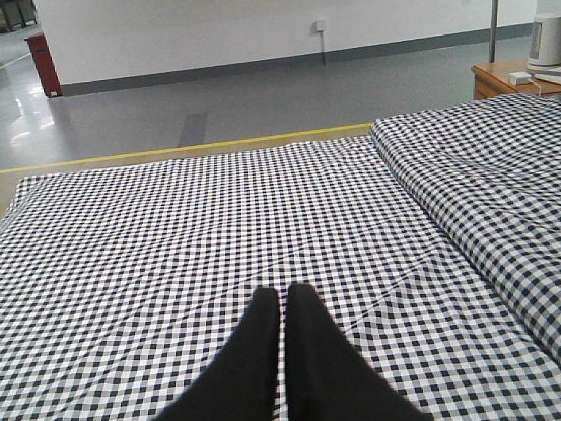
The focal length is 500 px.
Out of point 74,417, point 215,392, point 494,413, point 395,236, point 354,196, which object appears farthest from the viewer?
point 354,196

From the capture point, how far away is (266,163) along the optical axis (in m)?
1.39

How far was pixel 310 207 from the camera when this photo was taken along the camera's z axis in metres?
1.13

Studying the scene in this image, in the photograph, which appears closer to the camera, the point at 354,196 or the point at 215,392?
the point at 215,392

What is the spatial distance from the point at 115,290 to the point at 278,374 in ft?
2.97

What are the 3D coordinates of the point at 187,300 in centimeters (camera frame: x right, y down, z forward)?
(-16.3, 15.8, 88.3)

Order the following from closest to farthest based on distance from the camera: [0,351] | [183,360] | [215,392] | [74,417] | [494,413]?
[215,392] < [494,413] < [74,417] < [183,360] < [0,351]

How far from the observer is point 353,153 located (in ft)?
4.46

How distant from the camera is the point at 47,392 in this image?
0.73 metres

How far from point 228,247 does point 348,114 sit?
2371mm

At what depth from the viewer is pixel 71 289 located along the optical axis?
960 millimetres

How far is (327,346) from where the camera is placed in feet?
0.29

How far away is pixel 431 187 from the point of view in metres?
1.02

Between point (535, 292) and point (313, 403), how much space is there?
72.0cm

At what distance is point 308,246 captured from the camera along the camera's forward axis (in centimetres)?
98.5

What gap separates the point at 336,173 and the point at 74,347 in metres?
0.72

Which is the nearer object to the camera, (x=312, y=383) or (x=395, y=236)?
(x=312, y=383)

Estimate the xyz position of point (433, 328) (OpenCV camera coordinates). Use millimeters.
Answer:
(224, 173, 744)

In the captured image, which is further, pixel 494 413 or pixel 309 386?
pixel 494 413

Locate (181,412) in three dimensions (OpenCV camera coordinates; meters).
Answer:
(-0.014, 0.028, 0.070)

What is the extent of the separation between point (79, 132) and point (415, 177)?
3.11 m

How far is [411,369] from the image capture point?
0.68m

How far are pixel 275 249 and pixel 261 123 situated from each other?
2392 millimetres
